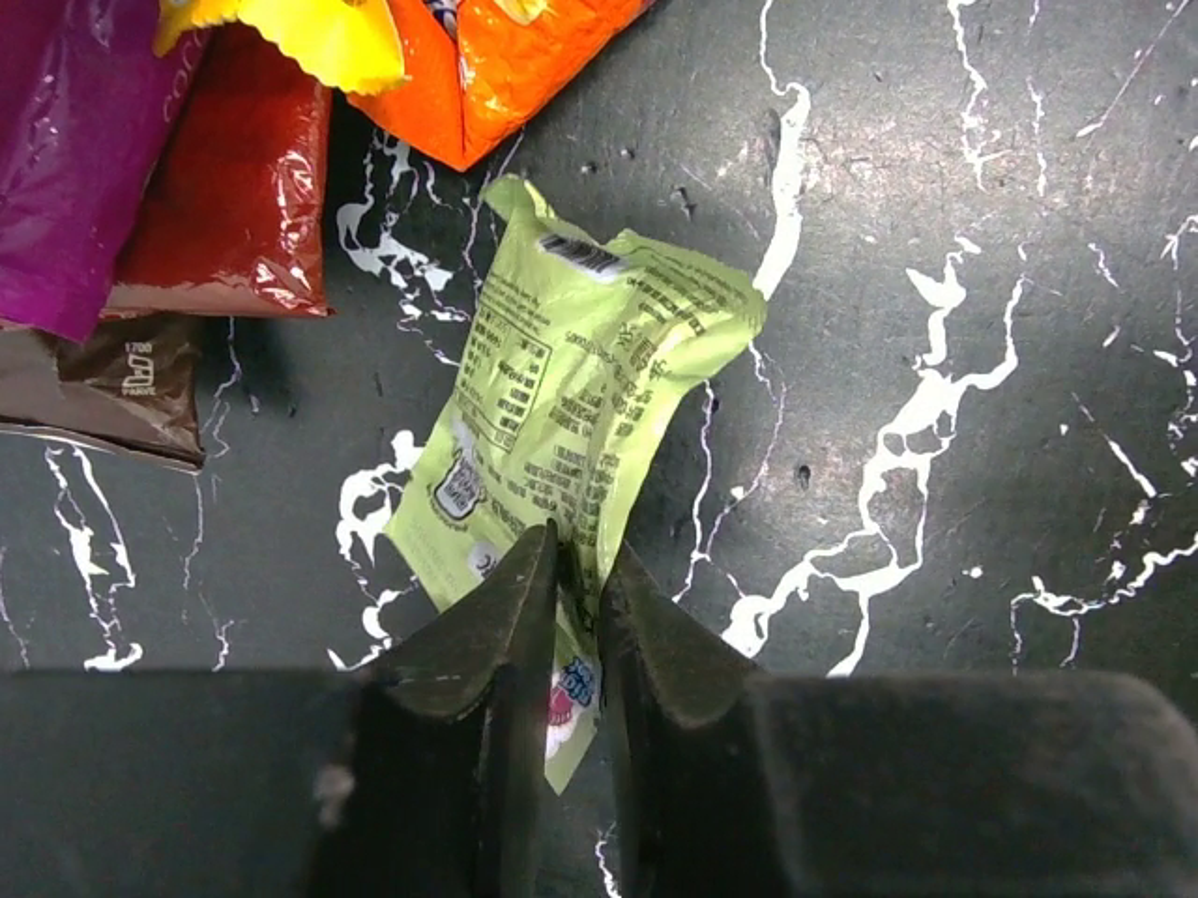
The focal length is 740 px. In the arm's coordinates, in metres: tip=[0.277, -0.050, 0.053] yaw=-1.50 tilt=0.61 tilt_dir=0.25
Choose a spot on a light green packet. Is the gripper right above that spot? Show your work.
Light green packet: at (571, 382)
Where the gripper would land: (576, 547)
Offset right in the picture ≈ -0.001 m
Offset up in the picture ≈ 0.034 m
Picture right, in the arm's axes = (cos(yaw), sin(yaw)) = (cos(-1.50), sin(-1.50)) = (0.071, -0.997)
Picture up, in the arm's axes = (-sin(yaw), cos(yaw)) = (0.997, 0.071)
Move = offset right * picture right + offset up * picture up = -0.001 * (0.071, -0.997) + 0.034 * (0.997, 0.071) = (0.034, 0.003) m
Target = tip + move = (0.277, -0.050) + (0.034, 0.003) = (0.311, -0.047) m
Distance to move = sqrt(0.034^2 + 0.003^2) = 0.034 m
Lined up (within 0.02 m)? 0.034 >= 0.02, so no
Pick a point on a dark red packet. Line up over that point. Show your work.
Dark red packet: at (225, 208)
Where the gripper would land: (576, 547)
Offset right in the picture ≈ -0.063 m
Offset up in the picture ≈ 0.066 m
Picture right, in the arm's axes = (cos(yaw), sin(yaw)) = (cos(-1.50), sin(-1.50)) = (0.071, -0.997)
Picture up, in the arm's axes = (-sin(yaw), cos(yaw)) = (0.997, 0.071)
Move = offset right * picture right + offset up * picture up = -0.063 * (0.071, -0.997) + 0.066 * (0.997, 0.071) = (0.061, 0.067) m
Target = tip + move = (0.277, -0.050) + (0.061, 0.067) = (0.338, 0.017) m
Distance to move = sqrt(0.061^2 + 0.067^2) = 0.091 m
Already lined up (within 0.02 m)? 0.091 >= 0.02, so no
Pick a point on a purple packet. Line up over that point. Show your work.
Purple packet: at (66, 148)
Where the gripper would land: (576, 547)
Offset right in the picture ≈ -0.075 m
Offset up in the picture ≈ 0.073 m
Picture right, in the arm's axes = (cos(yaw), sin(yaw)) = (cos(-1.50), sin(-1.50)) = (0.071, -0.997)
Picture up, in the arm's axes = (-sin(yaw), cos(yaw)) = (0.997, 0.071)
Move = offset right * picture right + offset up * picture up = -0.075 * (0.071, -0.997) + 0.073 * (0.997, 0.071) = (0.067, 0.080) m
Target = tip + move = (0.277, -0.050) + (0.067, 0.080) = (0.344, 0.030) m
Distance to move = sqrt(0.067^2 + 0.080^2) = 0.104 m
Already lined up (within 0.02 m)? 0.104 >= 0.02, so no
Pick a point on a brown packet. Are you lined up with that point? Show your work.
Brown packet: at (105, 382)
Where the gripper would land: (576, 547)
Offset right in the picture ≈ -0.106 m
Offset up in the picture ≈ 0.031 m
Picture right, in the arm's axes = (cos(yaw), sin(yaw)) = (cos(-1.50), sin(-1.50)) = (0.071, -0.997)
Picture up, in the arm's axes = (-sin(yaw), cos(yaw)) = (0.997, 0.071)
Move = offset right * picture right + offset up * picture up = -0.106 * (0.071, -0.997) + 0.031 * (0.997, 0.071) = (0.023, 0.108) m
Target = tip + move = (0.277, -0.050) + (0.023, 0.108) = (0.300, 0.058) m
Distance to move = sqrt(0.023^2 + 0.108^2) = 0.110 m
Lined up (within 0.02 m)? 0.110 >= 0.02, so no
